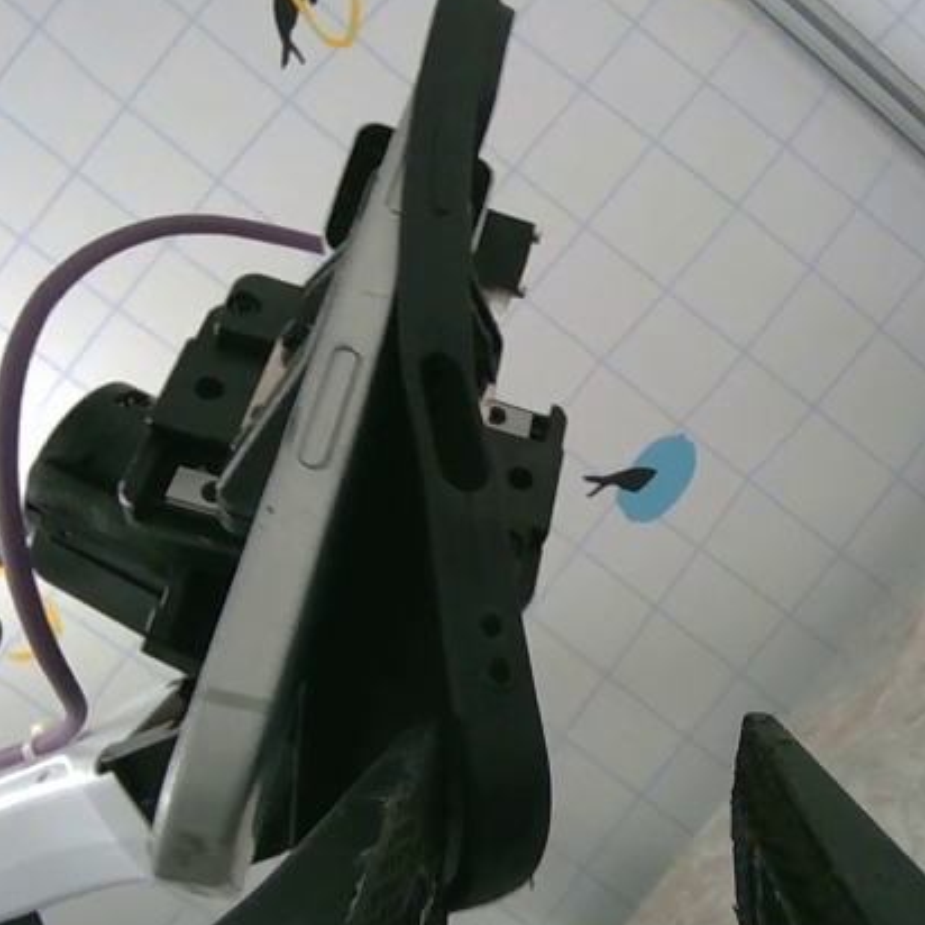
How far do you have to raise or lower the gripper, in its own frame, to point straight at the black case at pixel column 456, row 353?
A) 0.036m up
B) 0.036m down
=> A
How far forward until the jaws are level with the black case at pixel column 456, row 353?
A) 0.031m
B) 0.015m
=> A
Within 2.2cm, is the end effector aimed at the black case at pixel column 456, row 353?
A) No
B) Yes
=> A
